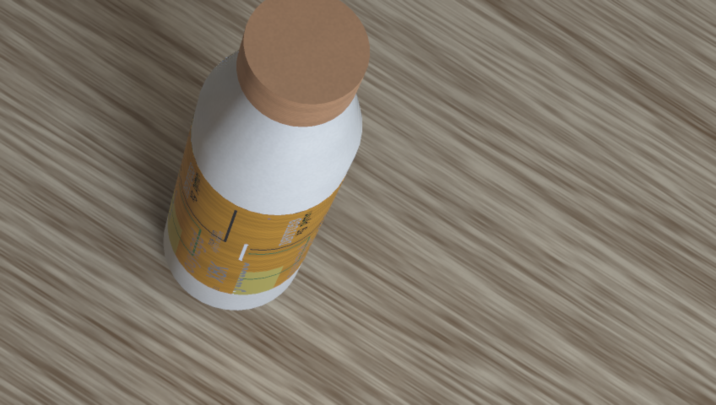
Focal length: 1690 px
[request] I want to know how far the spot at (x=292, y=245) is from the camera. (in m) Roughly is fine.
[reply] Roughly 0.46 meters.
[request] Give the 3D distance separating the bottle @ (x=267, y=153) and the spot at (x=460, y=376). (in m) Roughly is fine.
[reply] Roughly 0.13 meters.
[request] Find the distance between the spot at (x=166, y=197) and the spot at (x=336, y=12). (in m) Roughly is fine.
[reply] Roughly 0.14 meters.
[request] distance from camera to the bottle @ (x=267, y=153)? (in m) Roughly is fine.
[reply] Roughly 0.41 meters.
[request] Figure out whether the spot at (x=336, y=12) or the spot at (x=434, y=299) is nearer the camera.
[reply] The spot at (x=336, y=12).
